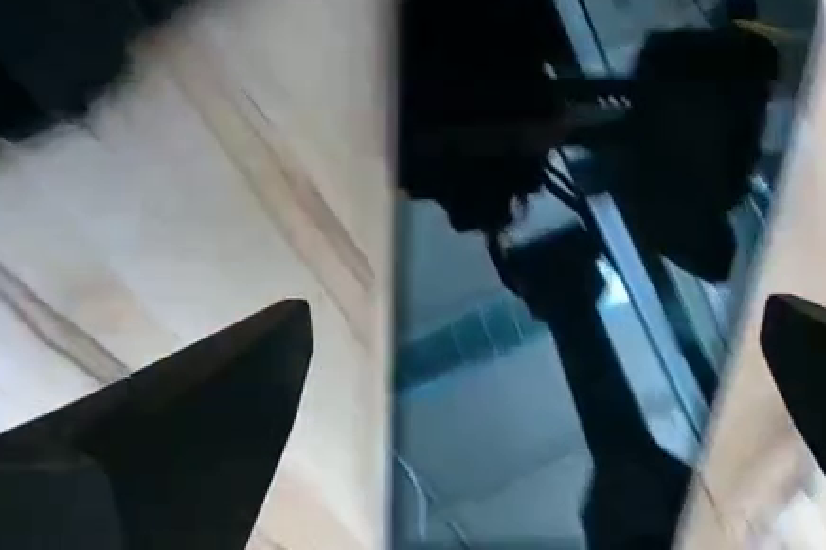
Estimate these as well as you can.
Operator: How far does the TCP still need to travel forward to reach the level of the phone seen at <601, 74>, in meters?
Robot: 0.016 meters.
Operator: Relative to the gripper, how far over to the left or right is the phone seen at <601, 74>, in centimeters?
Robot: 1.2 centimeters to the right.
